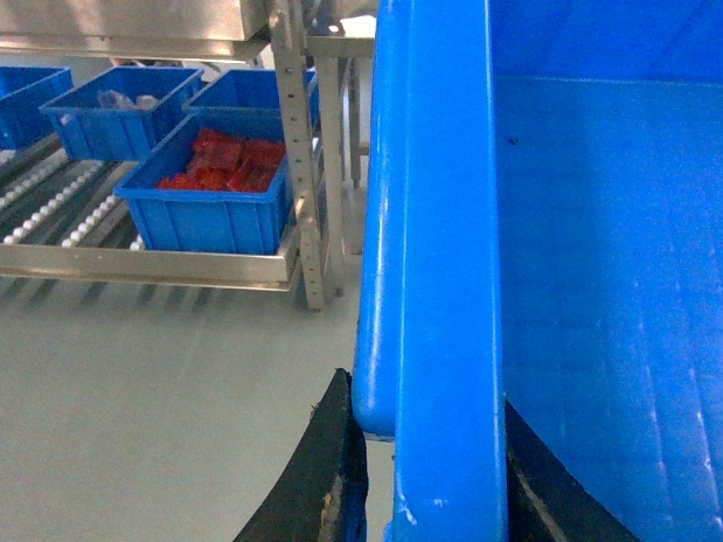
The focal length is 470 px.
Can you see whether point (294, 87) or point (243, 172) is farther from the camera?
point (243, 172)
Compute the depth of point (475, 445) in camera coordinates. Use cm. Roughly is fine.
6
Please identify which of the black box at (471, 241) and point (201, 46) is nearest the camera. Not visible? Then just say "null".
null
